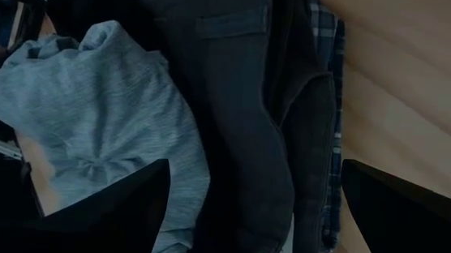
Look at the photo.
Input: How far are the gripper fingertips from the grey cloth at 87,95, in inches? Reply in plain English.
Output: From the fingertips, the distance to the grey cloth at 87,95 comes to 4.7 inches.
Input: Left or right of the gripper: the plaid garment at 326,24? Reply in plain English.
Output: The plaid garment at 326,24 is positioned to the gripper's right.
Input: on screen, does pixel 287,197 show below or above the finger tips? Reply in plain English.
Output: Pixel 287,197 appears below the finger tips in the picture.
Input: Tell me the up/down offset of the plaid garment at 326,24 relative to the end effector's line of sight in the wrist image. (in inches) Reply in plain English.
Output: In the wrist view, the vertical jog that puts the tool tip in line with the plaid garment at 326,24 is 2.2 inches up.
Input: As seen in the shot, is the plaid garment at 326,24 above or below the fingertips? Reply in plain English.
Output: In the shot, the plaid garment at 326,24 is above the fingertips.
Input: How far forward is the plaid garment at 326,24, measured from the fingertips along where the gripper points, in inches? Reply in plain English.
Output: In the pointing direction, the distance still to close between the jaws and the plaid garment at 326,24 is 4.4 inches.
